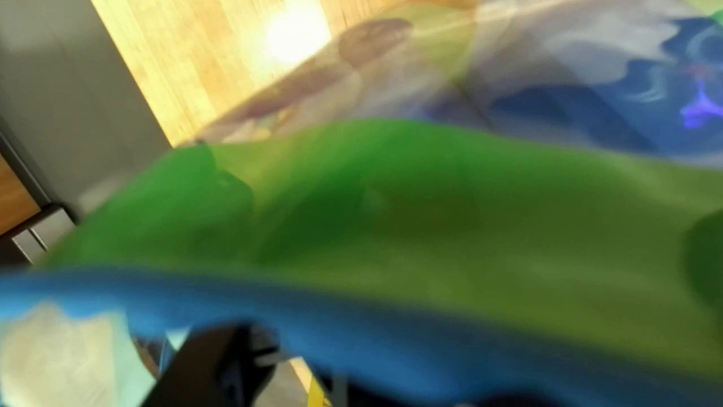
**Question:** Which is closer to the camera if you compare pixel x=62, y=42 and pixel x=88, y=178?
**Answer:** pixel x=62, y=42

**Question:** Which is closer to the camera if you compare pixel x=434, y=384 and pixel x=117, y=44?
**Answer:** pixel x=434, y=384

**Question:** Which is closer to the camera if you compare pixel x=60, y=221 and pixel x=98, y=135?
**Answer:** pixel x=98, y=135

**Question:** what's the real distance pixel x=62, y=42 to pixel x=98, y=135
[m] Roughly is fine.
**Answer:** 0.4 meters

**Question:** Where along the depth axis is pixel x=69, y=177, counting from the camera (m)? Roughly is fine.
**Answer:** 2.0 meters

**Question:** I want to know how far pixel x=69, y=177 is from pixel x=117, y=44. [m] Roughly is fine.
**Answer:** 2.1 meters

